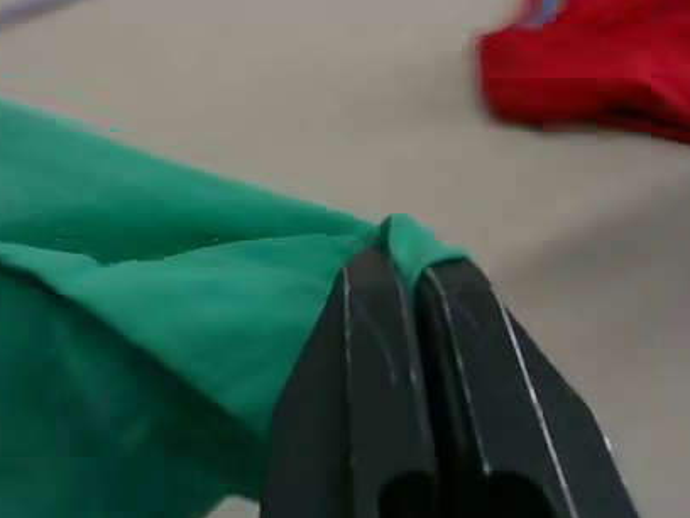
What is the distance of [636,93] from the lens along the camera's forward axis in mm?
398

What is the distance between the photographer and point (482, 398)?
66 mm

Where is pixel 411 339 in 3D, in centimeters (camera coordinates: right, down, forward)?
(0.7, 0.8, 7.0)

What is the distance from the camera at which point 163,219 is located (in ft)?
0.425

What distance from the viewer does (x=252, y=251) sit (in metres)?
0.107

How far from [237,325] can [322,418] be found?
0.118ft

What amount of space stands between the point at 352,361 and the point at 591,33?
48.0 centimetres

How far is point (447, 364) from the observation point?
2.75 inches

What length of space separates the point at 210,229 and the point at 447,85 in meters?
0.347

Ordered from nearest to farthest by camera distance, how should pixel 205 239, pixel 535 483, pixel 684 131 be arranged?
1. pixel 535 483
2. pixel 205 239
3. pixel 684 131

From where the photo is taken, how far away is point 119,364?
10.6 cm

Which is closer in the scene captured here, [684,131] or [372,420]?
[372,420]

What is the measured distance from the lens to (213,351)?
0.310ft

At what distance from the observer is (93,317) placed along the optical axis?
0.349 feet

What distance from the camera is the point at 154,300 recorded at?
0.326 feet

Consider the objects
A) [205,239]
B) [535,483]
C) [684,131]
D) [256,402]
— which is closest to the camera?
[535,483]

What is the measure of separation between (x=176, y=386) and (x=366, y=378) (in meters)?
0.044

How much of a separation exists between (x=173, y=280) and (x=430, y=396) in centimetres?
4.9

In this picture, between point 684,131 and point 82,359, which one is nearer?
point 82,359

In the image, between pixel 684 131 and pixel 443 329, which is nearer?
pixel 443 329

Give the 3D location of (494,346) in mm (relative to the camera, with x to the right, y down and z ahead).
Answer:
(16, 9, 71)

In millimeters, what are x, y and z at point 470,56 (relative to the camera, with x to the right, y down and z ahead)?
(90, -145, 471)

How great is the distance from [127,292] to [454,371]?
55mm
